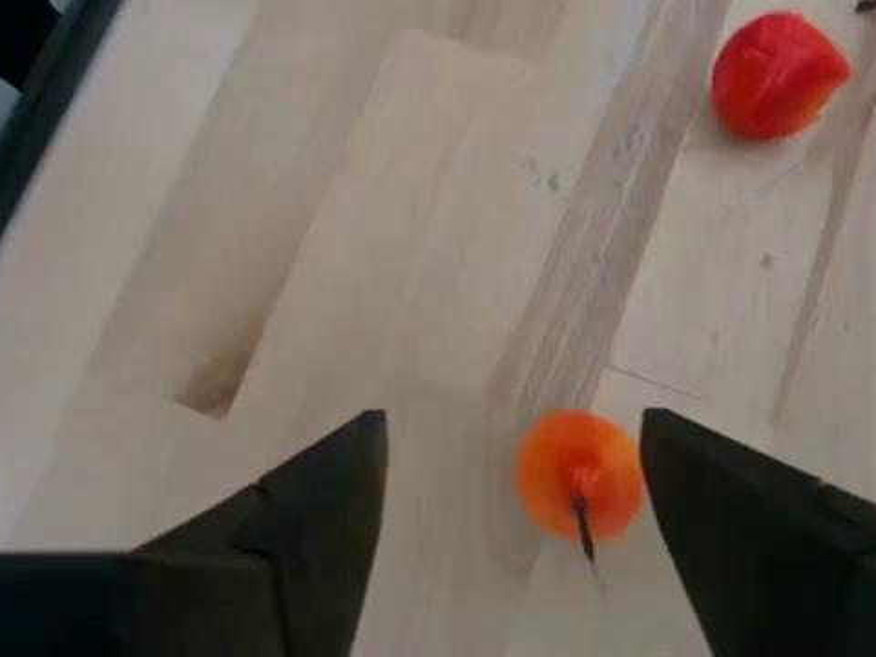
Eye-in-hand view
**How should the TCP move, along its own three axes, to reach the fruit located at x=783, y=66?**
7.1cm to the right; 6.7cm up; 6.4cm forward

